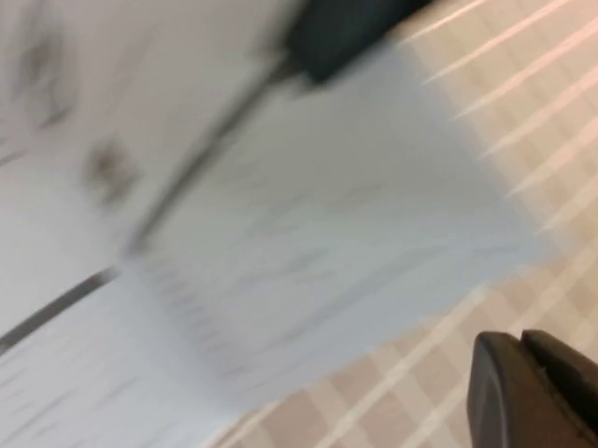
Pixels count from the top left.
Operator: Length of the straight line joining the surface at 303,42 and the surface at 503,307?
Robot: Close to 13 inches.
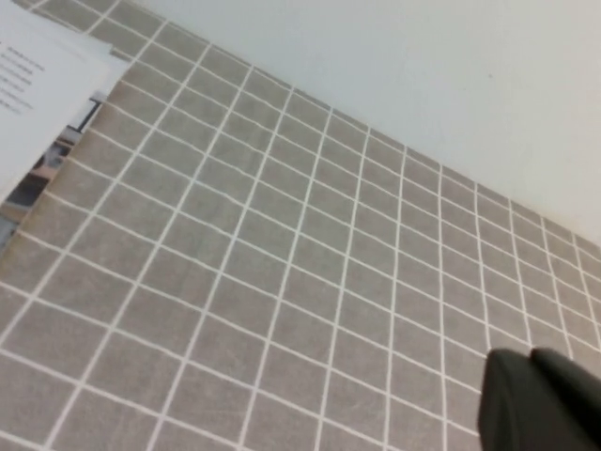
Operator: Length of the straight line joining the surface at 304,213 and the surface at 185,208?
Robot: Close to 4 inches.
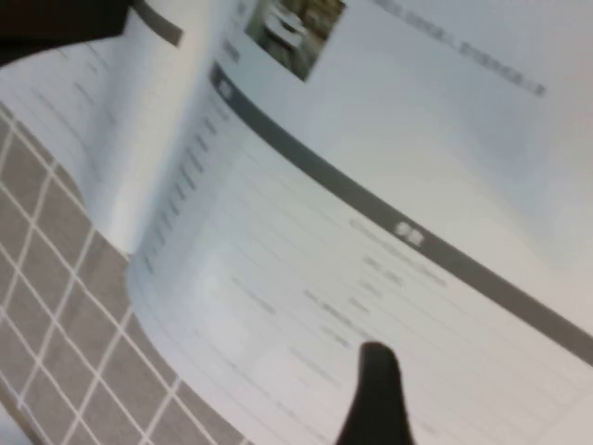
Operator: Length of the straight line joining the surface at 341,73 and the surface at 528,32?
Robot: Close to 2 inches.
